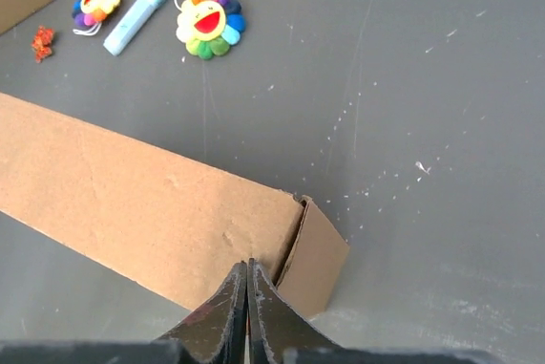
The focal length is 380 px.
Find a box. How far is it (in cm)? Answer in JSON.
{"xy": [167, 220], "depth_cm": 17.1}
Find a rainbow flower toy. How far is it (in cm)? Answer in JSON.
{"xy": [210, 20], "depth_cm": 38.1}
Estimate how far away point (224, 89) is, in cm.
38.6
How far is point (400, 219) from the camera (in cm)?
31.0
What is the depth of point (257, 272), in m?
0.13
